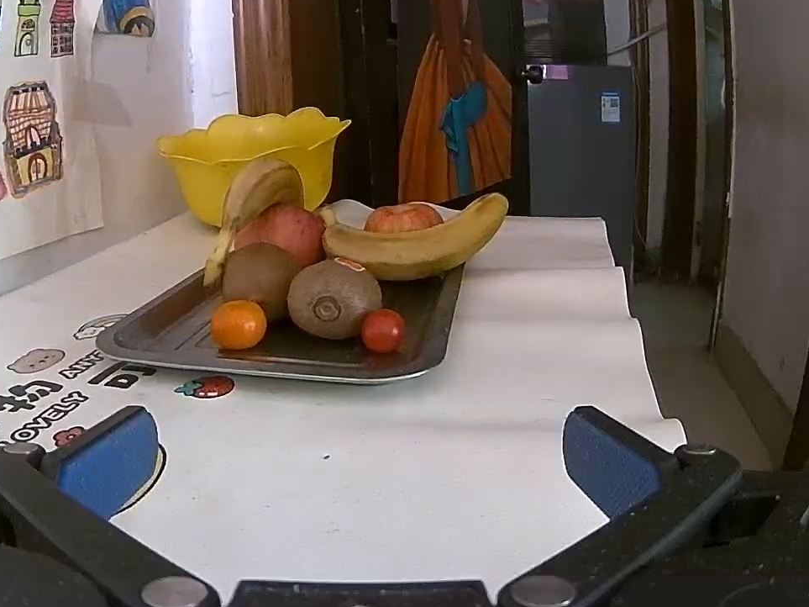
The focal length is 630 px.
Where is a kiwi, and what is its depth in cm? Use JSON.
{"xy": [336, 293], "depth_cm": 36.6}
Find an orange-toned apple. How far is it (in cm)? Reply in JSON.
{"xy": [392, 218], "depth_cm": 47.8}
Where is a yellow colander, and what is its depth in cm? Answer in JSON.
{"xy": [210, 176], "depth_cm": 63.0}
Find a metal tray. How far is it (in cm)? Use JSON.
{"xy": [168, 332], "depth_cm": 40.0}
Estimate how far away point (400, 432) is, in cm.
27.4
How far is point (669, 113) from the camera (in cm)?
227.0
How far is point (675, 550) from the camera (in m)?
0.06
